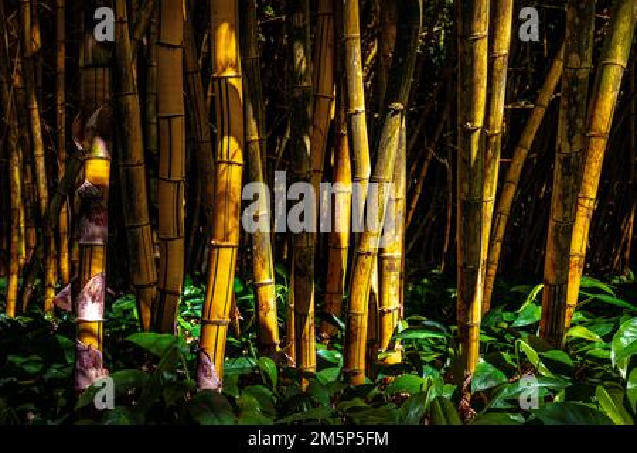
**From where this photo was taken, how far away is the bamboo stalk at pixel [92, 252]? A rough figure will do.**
That's 4.0 meters.

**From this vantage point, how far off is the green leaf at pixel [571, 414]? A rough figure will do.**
Maybe 3.8 meters.

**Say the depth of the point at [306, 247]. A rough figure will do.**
It's 4.4 meters away.

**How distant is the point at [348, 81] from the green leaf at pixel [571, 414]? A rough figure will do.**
Approximately 1.5 meters.

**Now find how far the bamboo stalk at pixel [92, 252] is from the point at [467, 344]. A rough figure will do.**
It's about 1.4 meters.

